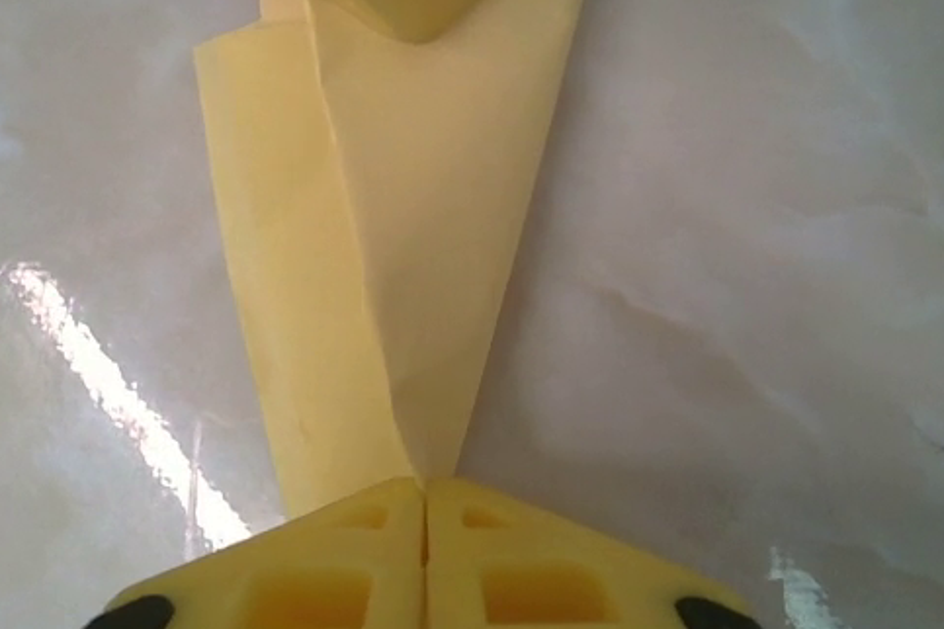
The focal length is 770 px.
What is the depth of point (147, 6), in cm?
10.9
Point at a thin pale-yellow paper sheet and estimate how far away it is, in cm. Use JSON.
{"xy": [374, 159], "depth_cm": 9.7}
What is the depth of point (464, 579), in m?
0.067
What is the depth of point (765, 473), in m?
0.092
